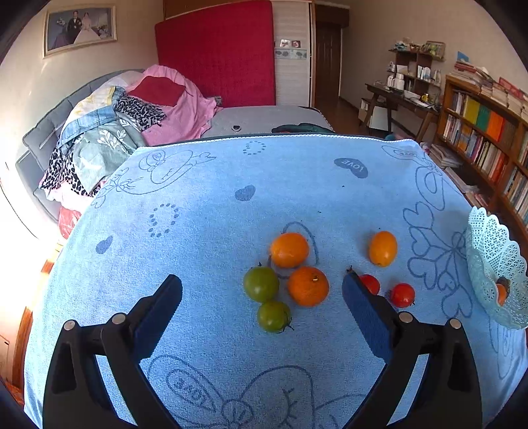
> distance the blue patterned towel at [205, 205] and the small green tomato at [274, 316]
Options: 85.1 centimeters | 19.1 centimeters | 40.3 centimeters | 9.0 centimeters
19.1 centimeters
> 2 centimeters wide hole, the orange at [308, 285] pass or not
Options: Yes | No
No
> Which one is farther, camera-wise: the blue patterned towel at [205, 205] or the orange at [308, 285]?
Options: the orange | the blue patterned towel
the blue patterned towel
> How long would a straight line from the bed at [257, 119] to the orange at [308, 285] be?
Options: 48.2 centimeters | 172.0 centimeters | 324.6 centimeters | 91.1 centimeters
172.0 centimeters
